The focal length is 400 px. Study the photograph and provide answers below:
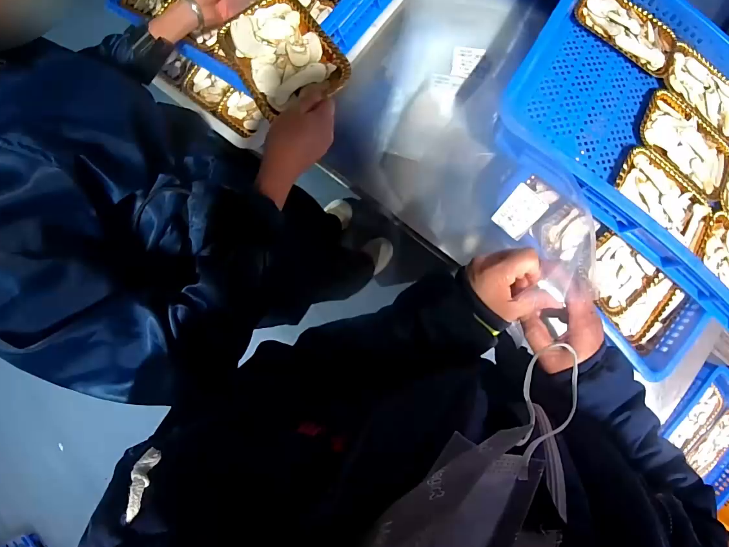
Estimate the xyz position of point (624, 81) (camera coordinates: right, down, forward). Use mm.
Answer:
(427, -297, 487)

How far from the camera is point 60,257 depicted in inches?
9.33

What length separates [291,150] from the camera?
1.233 ft

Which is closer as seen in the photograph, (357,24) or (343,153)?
(357,24)

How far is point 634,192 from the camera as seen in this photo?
0.471 metres

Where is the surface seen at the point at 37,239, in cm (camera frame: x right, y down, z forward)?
(-24.1, -1.6, 21.9)

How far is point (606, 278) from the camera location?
54.1 centimetres

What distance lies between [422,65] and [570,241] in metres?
0.392

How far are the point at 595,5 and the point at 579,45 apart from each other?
0.296 ft

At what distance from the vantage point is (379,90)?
0.665m

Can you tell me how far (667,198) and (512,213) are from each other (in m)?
0.303

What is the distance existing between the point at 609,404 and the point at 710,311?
0.336m

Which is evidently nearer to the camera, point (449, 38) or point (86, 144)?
point (86, 144)

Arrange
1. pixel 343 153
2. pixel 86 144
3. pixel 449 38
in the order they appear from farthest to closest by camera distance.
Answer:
pixel 343 153 → pixel 449 38 → pixel 86 144

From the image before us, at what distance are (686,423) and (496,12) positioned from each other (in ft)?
3.343

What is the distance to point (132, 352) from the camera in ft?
0.970

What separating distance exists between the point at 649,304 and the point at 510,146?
0.355m

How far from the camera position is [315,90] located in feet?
1.411

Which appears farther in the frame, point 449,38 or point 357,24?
point 449,38

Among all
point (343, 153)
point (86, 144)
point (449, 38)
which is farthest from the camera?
point (343, 153)

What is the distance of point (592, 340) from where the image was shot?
0.341 m

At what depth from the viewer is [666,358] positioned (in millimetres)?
505

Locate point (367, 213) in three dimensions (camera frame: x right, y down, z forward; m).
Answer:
(0.013, -0.229, 1.506)
